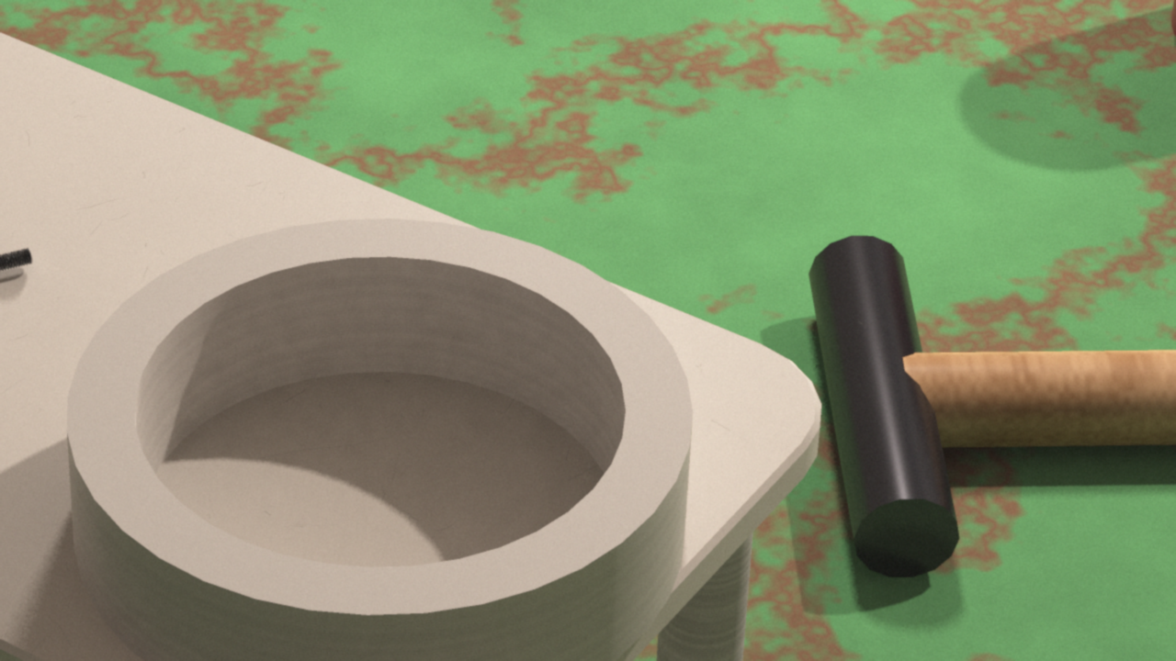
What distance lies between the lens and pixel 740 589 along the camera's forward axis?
0.68 m

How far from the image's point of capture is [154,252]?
0.68 metres

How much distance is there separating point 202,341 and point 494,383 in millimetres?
50

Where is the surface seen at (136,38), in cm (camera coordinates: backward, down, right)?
(-117.9, -8.8, -13.6)

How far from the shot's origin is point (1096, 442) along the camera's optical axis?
1034 mm

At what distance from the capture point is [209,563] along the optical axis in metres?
0.58

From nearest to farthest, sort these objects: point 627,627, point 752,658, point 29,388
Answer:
point 627,627
point 29,388
point 752,658

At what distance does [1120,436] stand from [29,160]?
414 mm

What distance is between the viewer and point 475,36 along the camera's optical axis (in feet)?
3.89

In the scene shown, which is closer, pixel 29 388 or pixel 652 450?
pixel 652 450

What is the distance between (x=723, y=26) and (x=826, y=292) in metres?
0.16

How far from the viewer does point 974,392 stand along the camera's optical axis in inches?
40.28

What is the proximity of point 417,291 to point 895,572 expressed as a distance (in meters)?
0.38

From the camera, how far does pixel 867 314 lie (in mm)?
1041

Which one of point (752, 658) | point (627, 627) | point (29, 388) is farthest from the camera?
point (752, 658)

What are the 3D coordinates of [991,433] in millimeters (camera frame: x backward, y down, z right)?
(-1027, 27, 106)

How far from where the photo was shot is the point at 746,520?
0.63 m

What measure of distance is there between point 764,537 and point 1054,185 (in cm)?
18.1

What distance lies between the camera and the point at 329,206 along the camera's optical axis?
2.263ft

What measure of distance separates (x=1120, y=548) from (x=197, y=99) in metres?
0.32

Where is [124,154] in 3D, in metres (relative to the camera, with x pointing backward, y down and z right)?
(-0.700, -0.031, -0.083)
